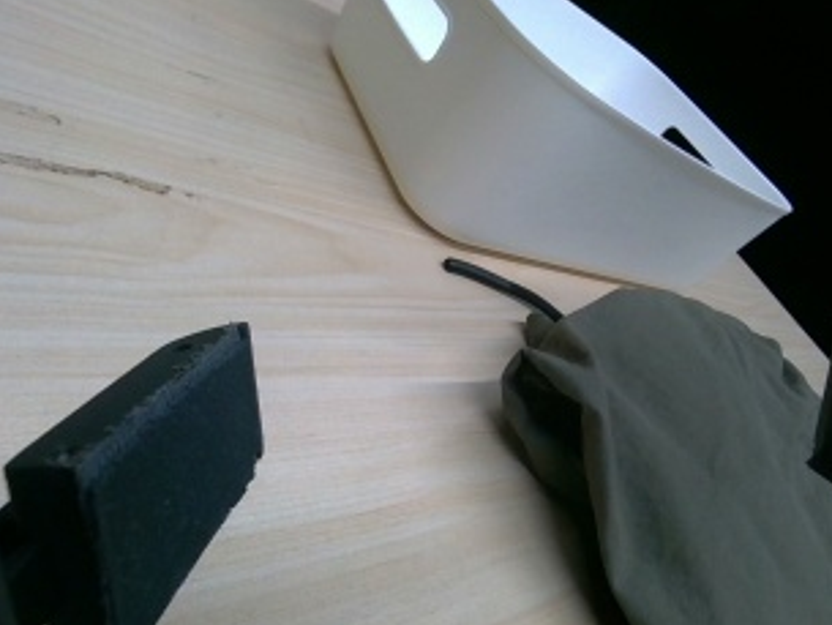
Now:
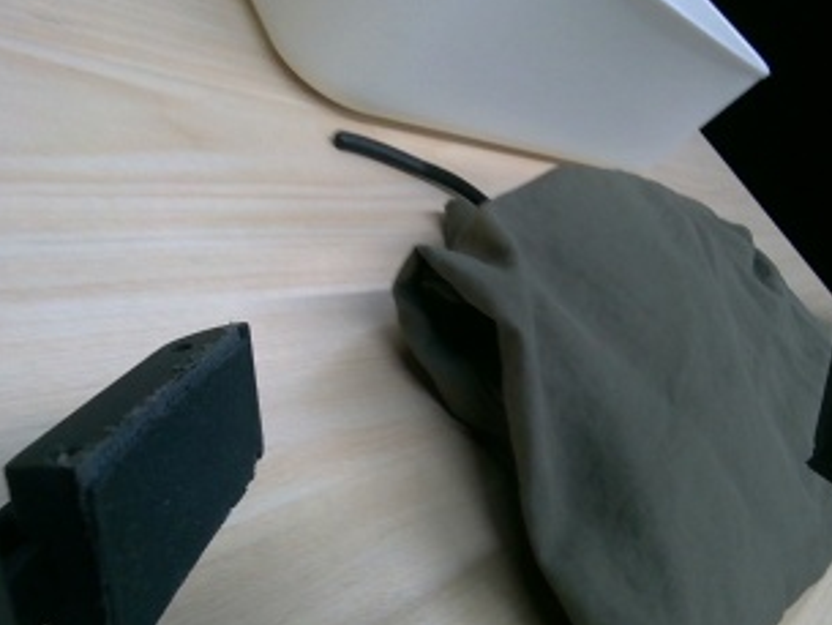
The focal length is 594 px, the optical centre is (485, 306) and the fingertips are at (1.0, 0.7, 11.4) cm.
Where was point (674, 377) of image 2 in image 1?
[714, 457]
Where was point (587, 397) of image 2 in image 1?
[647, 467]
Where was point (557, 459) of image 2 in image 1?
[626, 512]
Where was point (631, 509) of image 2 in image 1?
[682, 554]
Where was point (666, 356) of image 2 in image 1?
[707, 440]
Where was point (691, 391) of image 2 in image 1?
[728, 468]
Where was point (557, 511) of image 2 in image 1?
[626, 551]
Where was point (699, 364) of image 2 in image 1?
[734, 448]
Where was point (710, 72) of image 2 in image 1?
[737, 211]
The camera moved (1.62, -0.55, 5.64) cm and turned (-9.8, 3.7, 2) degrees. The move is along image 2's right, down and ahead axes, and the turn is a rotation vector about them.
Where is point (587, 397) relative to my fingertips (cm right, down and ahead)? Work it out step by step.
In image 1: (647, 467)
Lens distortion: small
With the camera's turn undone = (647, 467) rotated by (9.8, -3.7, -2) degrees = (606, 355)
Parallax in y = 355 - 397 = -42 px
Pixels from centre = 355 - 306 = 49 px
Depth = (focal length * move down - pixels from centre * move ahead) / parallax = (594 * (-0.55) - 49 * 5.64) / (-42) = (-326.7 - 276.36) / (-42) = -603.06 / (-42) = 14.4 cm
Right of the camera = (x - centre x) * depth / focal length = (587 - 485) * 14.4 / 594 = 2.5 cm
Down from the camera = (y - centre y) * depth / focal length = (397 - 306) * 14.4 / 594 = 2.2 cm
From the fingertips = (right, down, depth) - fingertips = (2.5, 2.2, 14.4) - (1.0, 0.7, 11.4) = (1.5, 1.5, 3.0) cm
Between the fingers? no
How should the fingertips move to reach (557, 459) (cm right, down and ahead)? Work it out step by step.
In image 1: (626, 512)
Lens distortion: small
With the camera's turn undone = (626, 512) rotated by (9.8, -3.7, -2) degrees = (586, 398)
Parallax in y = 398 - 459 = -61 px
Pixels from centre = 398 - 306 = 92 px
Depth = (focal length * move down - pixels from centre * move ahead) / parallax = (594 * (-0.55) - 92 * 5.64) / (-61) = (-326.7 - 518.88) / (-61) = -845.58 / (-61) = 13.9 cm
Right of the camera = (x - centre x) * depth / focal length = (557 - 485) * 13.9 / 594 = 1.7 cm
Down from the camera = (y - centre y) * depth / focal length = (459 - 306) * 13.9 / 594 = 3.6 cm
From the fingertips = (right, down, depth) - fingertips = (1.7, 3.6, 13.9) - (1.0, 0.7, 11.4) = (0.7, 2.9, 2.5) cm
Between the fingers? no
